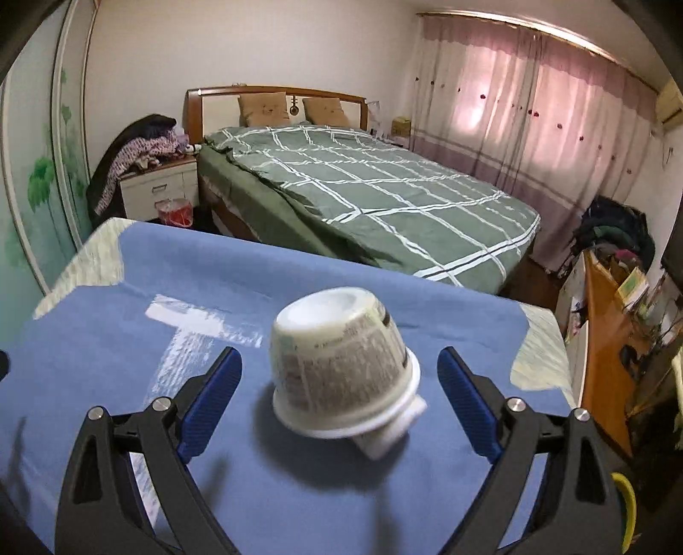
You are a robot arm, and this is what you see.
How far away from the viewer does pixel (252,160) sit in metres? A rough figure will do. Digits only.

1.3

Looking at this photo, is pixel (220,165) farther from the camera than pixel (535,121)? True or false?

false

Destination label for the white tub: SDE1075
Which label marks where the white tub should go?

SDE1075

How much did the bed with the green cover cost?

I can't tell from the photo what the bed cost.

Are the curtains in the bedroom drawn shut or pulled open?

The curtains are drawn shut.

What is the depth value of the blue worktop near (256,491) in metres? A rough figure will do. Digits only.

0.1

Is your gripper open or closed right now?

It is open.

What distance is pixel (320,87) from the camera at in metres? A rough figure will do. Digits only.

2.1

